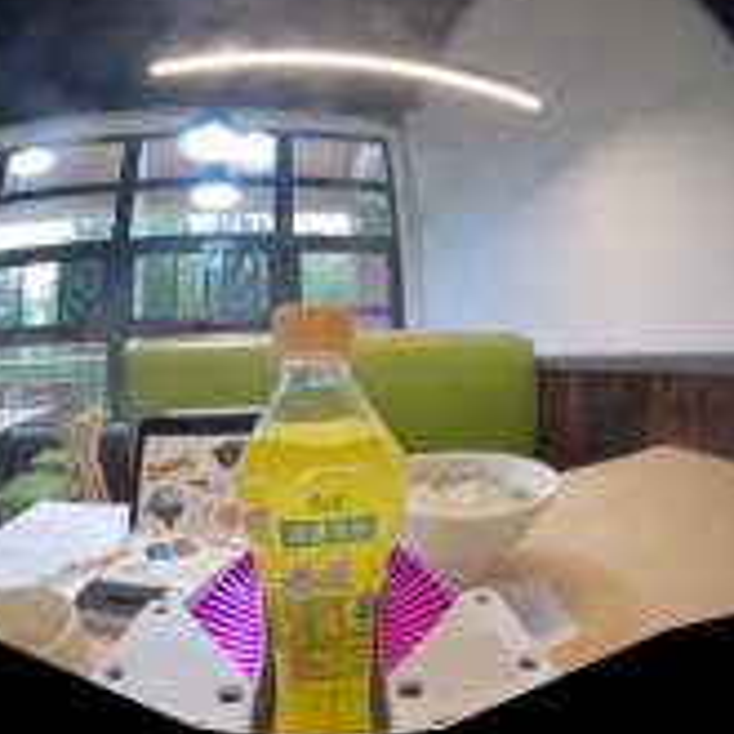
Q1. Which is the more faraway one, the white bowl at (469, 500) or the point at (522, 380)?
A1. The point at (522, 380)

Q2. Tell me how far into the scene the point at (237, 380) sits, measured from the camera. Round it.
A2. 1.0 metres

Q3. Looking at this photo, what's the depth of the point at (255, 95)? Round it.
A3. 2.6 metres

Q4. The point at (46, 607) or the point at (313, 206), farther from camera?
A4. The point at (313, 206)

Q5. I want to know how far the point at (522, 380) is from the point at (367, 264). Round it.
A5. 2.3 metres

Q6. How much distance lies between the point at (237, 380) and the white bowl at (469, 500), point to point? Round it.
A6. 0.8 metres

